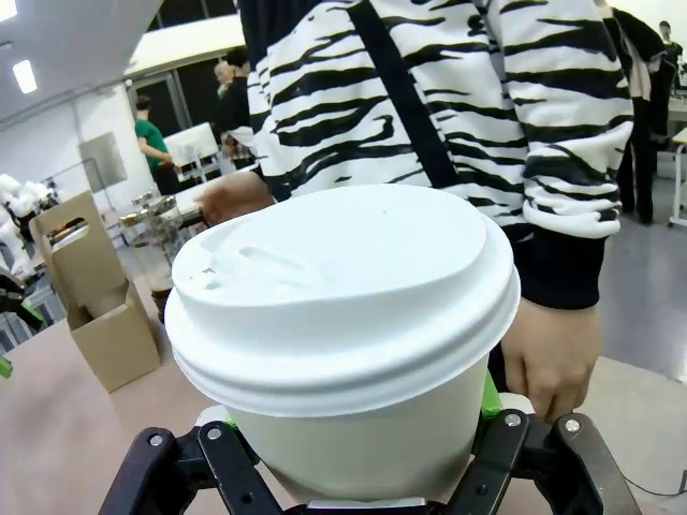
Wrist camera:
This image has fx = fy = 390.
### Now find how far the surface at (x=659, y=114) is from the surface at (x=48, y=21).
4.65 metres

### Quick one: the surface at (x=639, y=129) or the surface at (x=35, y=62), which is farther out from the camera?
The surface at (x=35, y=62)

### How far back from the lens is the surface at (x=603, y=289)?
1.66 metres

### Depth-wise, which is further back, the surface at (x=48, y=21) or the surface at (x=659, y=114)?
The surface at (x=48, y=21)

